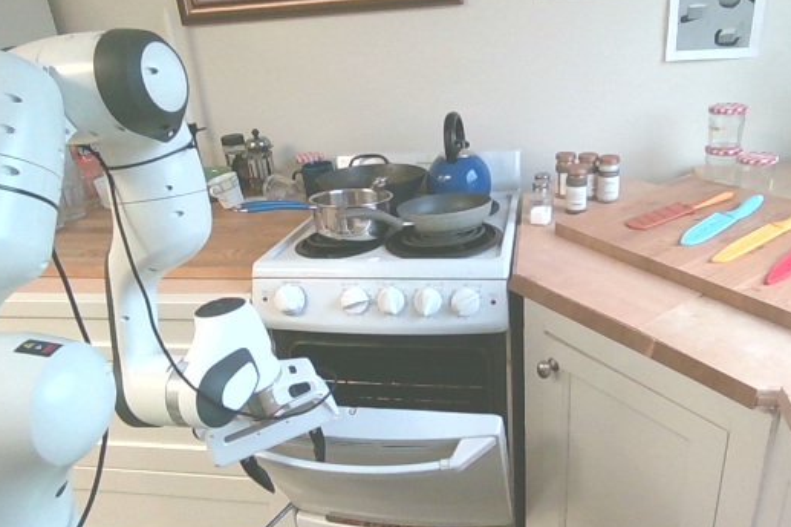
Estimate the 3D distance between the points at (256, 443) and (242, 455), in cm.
2.8
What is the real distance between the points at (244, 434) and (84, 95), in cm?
53.9
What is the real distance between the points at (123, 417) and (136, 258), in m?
0.229
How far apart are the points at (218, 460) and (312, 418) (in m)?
0.149
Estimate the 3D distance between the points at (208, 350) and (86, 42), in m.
0.387
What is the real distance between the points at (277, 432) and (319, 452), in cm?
8.8
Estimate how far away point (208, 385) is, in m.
0.742
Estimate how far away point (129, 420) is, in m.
0.784
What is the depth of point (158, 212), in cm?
68.4
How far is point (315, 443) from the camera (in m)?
0.957
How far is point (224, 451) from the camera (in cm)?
89.4
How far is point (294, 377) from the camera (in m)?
0.891
